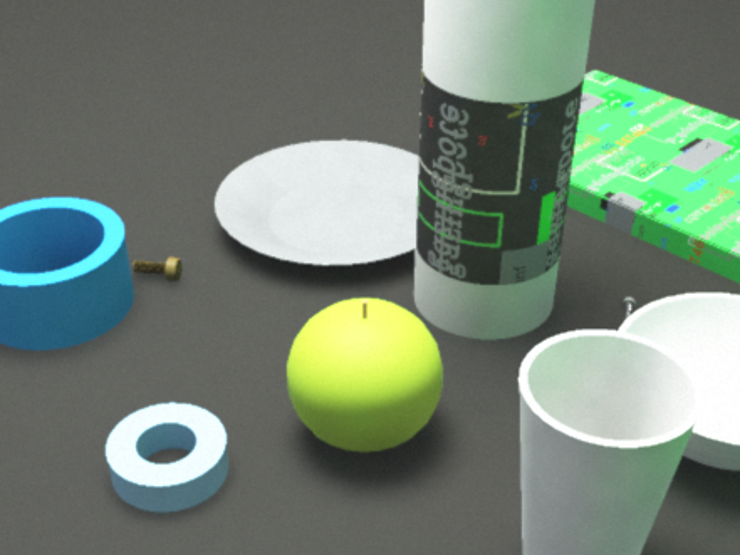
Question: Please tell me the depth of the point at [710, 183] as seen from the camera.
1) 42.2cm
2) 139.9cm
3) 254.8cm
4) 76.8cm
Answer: 4) 76.8cm

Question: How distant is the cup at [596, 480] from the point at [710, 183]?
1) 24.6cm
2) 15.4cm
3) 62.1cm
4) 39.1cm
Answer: 4) 39.1cm

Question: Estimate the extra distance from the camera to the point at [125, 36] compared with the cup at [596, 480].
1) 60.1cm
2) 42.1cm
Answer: 1) 60.1cm

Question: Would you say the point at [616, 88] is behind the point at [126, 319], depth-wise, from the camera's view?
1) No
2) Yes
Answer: 2) Yes

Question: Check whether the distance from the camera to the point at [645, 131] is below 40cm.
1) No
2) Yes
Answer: 1) No

